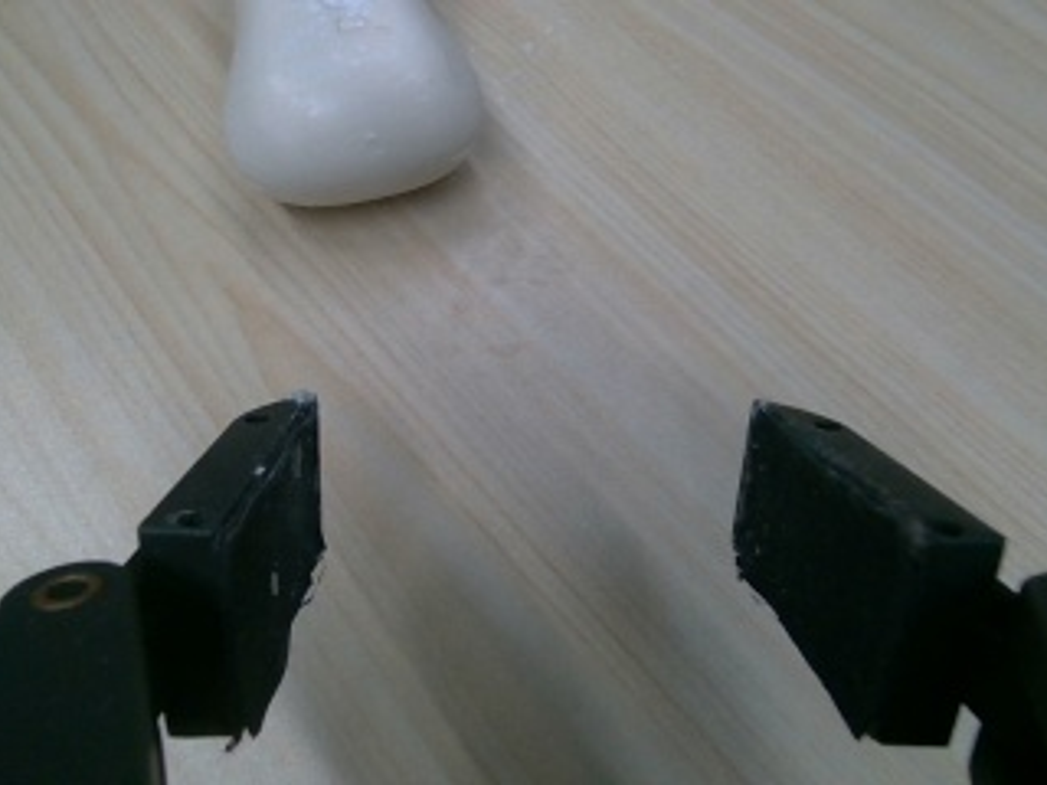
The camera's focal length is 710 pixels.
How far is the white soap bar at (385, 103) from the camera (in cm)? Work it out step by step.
Actual size: about 4.9 cm
Edges: (227, 103), (479, 103)
Apparent size = 479 - 227 = 252 px
Depth = focal length * actual size / apparent size = 710 * 4.9 / 252 = 13.8 cm
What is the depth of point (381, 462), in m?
0.137
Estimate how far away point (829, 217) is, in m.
0.158
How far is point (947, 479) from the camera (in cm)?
13.8
